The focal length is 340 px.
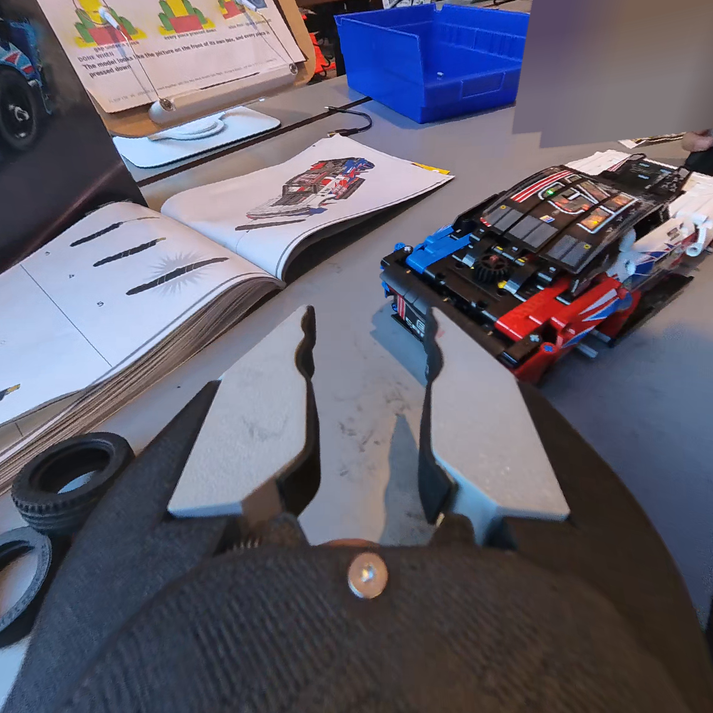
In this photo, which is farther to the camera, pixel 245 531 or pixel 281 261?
pixel 281 261

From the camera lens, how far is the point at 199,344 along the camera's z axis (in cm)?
23.8

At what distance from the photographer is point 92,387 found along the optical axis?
19.9 centimetres

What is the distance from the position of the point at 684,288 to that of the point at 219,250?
35.2 centimetres

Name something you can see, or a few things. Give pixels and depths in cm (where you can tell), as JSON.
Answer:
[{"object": "instruction sheet", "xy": [167, 28], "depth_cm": 36.3}, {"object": "blue plastic bin", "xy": [430, 58]}, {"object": "black cable", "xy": [357, 129]}, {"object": "open instruction booklet", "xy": [145, 278], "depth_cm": 24.8}]

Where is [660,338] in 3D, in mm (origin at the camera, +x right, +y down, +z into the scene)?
(202, -13, 214)

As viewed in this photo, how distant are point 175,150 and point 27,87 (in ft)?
0.760

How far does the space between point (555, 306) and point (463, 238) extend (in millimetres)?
77

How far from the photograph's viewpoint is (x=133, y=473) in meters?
0.072

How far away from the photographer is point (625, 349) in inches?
8.33

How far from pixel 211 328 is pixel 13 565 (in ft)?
0.485

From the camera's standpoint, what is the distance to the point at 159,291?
0.238 meters

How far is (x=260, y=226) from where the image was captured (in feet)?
0.940

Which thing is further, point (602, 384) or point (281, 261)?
point (281, 261)

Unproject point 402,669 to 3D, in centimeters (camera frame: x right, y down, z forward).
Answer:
(0.6, 3.8, 4.3)

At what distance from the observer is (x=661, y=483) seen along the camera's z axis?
16.2cm

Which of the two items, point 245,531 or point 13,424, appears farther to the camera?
point 13,424

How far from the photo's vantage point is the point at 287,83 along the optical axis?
44.9 cm
